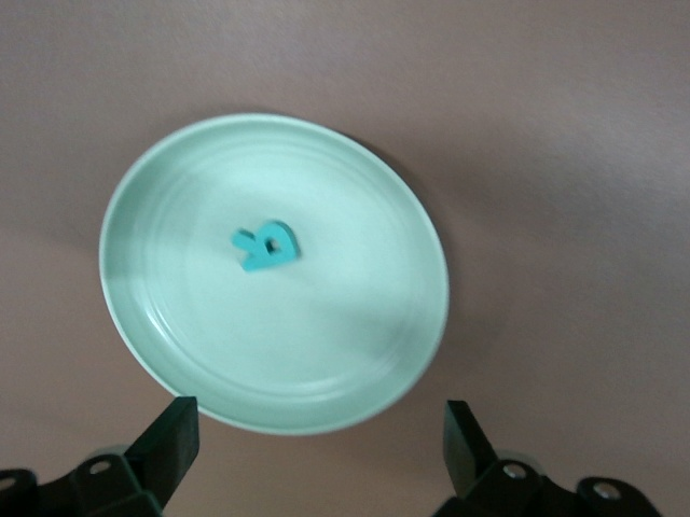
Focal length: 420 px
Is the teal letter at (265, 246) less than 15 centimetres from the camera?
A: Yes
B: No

B

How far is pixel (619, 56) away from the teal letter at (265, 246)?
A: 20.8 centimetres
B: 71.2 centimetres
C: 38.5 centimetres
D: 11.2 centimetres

A

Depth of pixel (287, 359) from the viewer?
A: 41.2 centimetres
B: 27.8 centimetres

B

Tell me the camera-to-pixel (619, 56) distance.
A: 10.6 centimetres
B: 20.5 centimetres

B

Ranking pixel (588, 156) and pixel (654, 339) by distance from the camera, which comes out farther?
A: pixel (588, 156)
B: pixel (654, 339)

B

